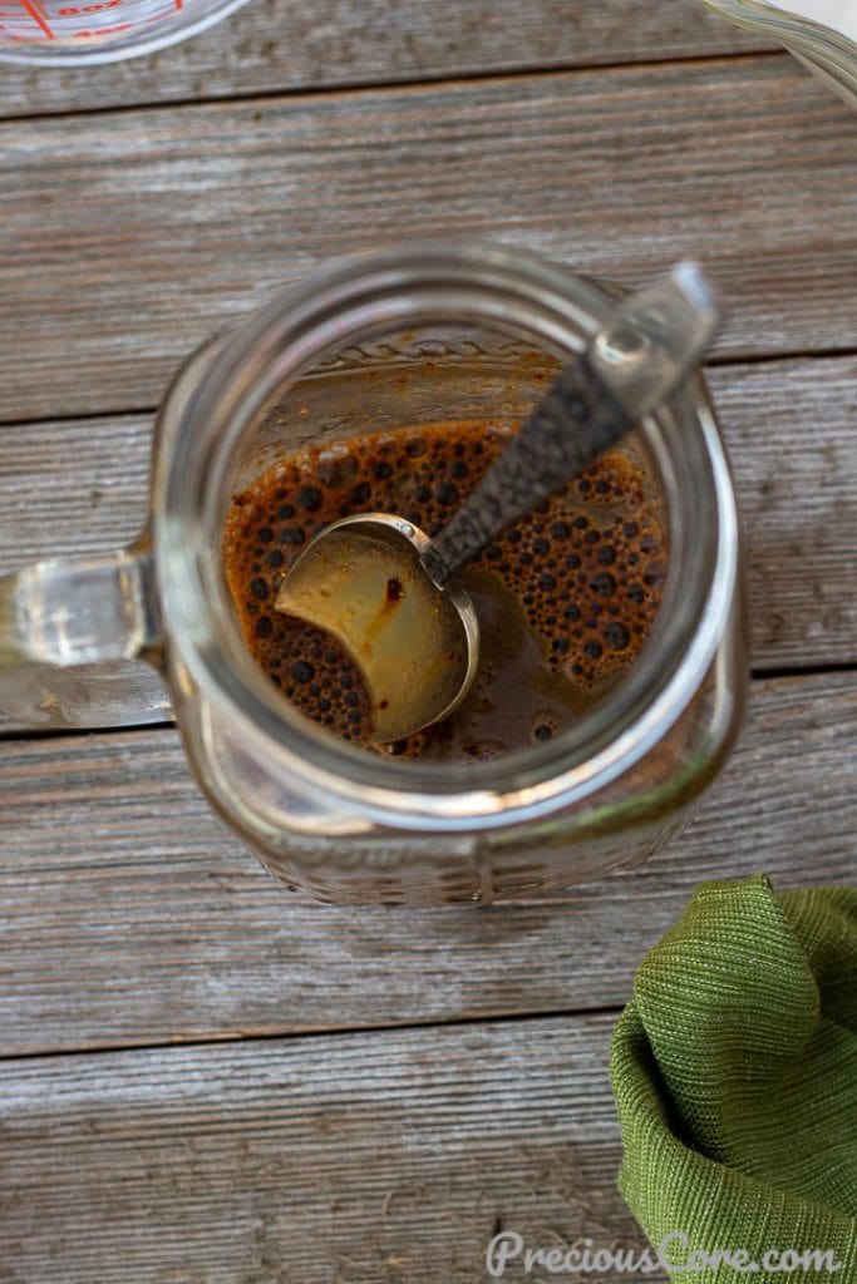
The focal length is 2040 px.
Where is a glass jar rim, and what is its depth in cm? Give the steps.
Location: (281, 365)
Endpoints: (246, 324), (636, 760)
Apparent size = sqrt((636 - 246)^2 + (760 - 324)^2) = 585 px
Physical size: about 7.2 cm
Distance = focal length * physical size / apparent size = 2040 * 7.2 / 585 = 25.1 cm
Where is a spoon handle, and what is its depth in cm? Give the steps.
Location: (585, 413)
Endpoints: (431, 577), (705, 281)
Apparent size = sqrt((705 - 431)^2 + (577 - 281)^2) = 403 px
Physical size: about 4.7 cm
Distance = focal length * physical size / apparent size = 2040 * 4.7 / 403 = 23.8 cm
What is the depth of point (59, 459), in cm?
35.3
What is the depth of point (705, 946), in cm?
31.2
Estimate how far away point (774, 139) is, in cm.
35.5
